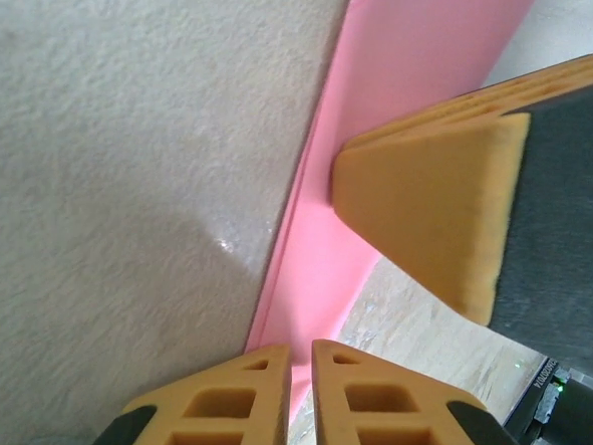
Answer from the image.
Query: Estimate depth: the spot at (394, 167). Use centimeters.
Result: 7.3 centimeters
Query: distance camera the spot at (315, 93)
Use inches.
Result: 3.1 inches
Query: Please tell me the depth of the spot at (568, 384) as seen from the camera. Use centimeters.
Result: 36.2 centimeters
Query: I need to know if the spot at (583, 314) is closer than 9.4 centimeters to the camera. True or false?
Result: true
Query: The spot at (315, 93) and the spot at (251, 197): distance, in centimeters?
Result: 2.5 centimeters
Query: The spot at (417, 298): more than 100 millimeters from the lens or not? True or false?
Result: true
